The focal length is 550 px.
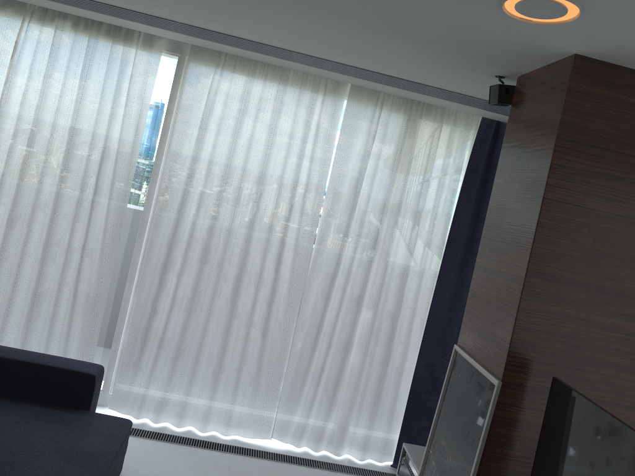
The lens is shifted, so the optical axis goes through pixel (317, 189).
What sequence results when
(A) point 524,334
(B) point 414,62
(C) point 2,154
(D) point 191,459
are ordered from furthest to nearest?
(C) point 2,154
(D) point 191,459
(B) point 414,62
(A) point 524,334

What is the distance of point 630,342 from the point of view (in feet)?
7.34

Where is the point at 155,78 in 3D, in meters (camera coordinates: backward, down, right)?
(-3.74, -0.76, -1.10)

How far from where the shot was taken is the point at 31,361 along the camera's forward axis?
3.06 m

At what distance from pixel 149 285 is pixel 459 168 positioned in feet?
7.51

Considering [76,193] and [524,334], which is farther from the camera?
[76,193]

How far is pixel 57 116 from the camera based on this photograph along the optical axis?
3.65 m

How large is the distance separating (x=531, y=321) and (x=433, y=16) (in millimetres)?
1274

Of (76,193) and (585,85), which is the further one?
(76,193)

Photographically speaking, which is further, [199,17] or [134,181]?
[134,181]

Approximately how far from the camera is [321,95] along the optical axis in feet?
12.5

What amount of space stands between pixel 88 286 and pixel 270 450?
166 centimetres

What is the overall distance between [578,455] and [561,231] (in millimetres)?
814

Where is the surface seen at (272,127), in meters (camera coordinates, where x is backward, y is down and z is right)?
(-3.71, -0.41, -0.30)

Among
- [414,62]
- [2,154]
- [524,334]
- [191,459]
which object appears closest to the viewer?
[524,334]

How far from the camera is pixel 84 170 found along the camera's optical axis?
3.67m

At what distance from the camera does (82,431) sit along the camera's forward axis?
2.81 meters

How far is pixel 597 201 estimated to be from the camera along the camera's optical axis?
87.1 inches

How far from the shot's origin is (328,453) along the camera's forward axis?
3853 millimetres

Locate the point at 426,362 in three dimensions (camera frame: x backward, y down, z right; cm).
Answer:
(-388, 123, 77)

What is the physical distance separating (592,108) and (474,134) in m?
1.69

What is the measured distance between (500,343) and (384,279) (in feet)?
5.25

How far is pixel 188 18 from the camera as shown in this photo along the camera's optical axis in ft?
9.90
